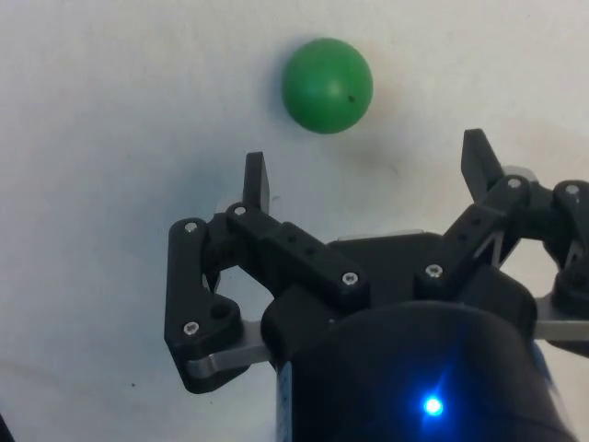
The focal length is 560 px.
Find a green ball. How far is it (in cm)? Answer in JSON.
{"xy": [326, 75], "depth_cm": 25.4}
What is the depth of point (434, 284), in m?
0.128
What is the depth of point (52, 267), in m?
0.377
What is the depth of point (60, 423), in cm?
49.3
